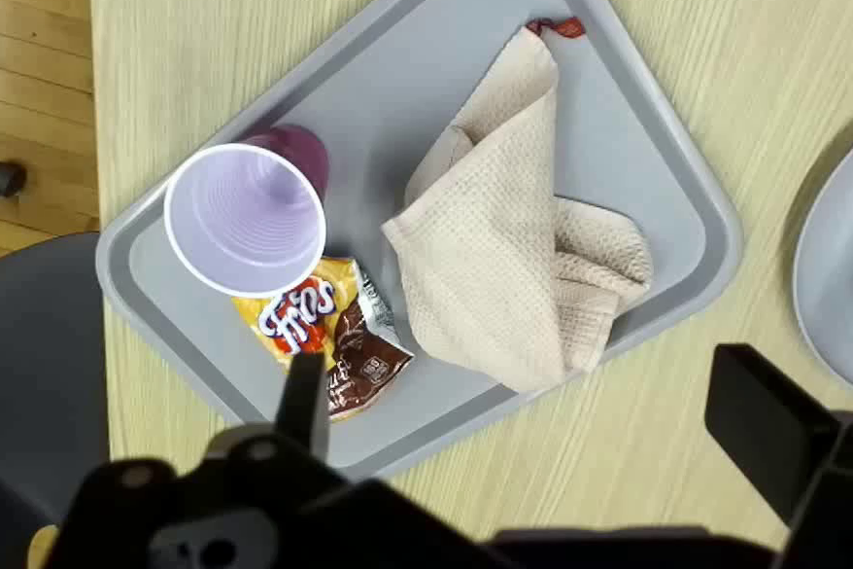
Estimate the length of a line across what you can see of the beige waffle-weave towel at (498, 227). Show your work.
Physical span ≈ 18.5 cm
Edge pixels: (448, 126), (571, 372)
Apparent span = √((571 − 448)² + (372 − 126)²) = 275 px
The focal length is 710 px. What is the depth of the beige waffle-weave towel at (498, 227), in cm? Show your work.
Depth = focal length × physical span ÷ apparent span = 710 × 18.5 ÷ 275 = 47.8 cm
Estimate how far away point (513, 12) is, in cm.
44.6
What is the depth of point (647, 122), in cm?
46.4
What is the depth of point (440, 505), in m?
0.639
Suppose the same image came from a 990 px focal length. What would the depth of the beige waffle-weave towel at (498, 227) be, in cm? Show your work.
Depth = focal length × physical span ÷ apparent span = 990 × 18.5 ÷ 275 = 66.6 cm
